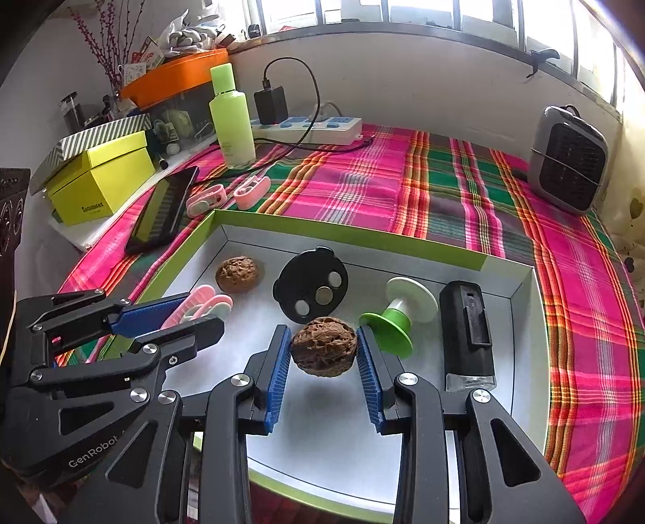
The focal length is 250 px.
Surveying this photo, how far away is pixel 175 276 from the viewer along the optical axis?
15.8cm

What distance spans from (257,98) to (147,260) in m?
0.315

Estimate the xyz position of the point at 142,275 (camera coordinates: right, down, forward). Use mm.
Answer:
(-175, 5, 198)

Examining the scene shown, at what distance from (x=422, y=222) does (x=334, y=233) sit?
0.092 meters

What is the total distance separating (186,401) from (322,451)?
0.240 feet

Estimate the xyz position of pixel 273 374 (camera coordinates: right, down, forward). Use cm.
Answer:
(-1.7, 3.8, 8.4)

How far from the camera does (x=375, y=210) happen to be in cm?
21.6

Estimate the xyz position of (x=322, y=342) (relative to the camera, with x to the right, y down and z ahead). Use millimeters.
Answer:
(1, 31, 104)

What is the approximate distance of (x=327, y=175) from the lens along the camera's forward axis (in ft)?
0.864

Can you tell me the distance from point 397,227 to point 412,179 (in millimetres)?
94

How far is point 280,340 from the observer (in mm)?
104

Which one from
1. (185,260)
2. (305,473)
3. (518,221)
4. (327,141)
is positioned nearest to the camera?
(305,473)

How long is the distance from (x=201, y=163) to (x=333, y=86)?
31.6cm

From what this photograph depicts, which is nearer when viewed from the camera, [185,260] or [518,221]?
[185,260]

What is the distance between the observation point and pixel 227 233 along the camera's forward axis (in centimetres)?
20.0

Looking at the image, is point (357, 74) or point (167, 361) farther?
point (357, 74)

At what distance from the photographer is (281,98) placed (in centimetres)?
34.9

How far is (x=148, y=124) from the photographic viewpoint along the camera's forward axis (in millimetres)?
348

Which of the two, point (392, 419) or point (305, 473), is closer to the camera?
point (392, 419)

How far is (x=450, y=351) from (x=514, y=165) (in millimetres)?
365

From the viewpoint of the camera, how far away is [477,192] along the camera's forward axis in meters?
0.232

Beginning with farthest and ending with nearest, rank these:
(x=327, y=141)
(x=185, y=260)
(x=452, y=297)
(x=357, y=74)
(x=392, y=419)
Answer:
(x=357, y=74) > (x=327, y=141) > (x=185, y=260) > (x=452, y=297) > (x=392, y=419)

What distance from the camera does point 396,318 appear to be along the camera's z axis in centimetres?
12.1
